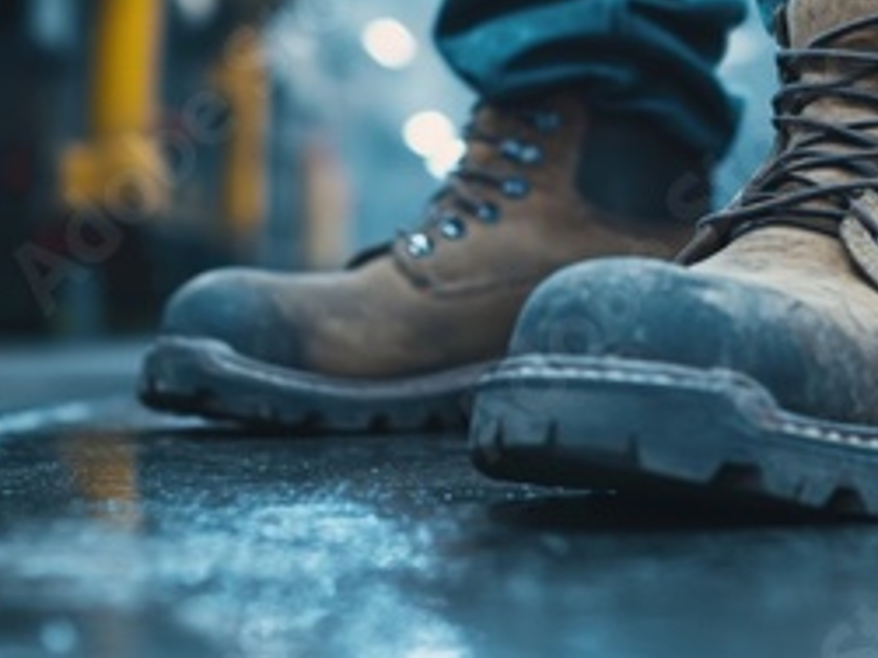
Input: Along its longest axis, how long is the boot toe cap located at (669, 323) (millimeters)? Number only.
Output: 104
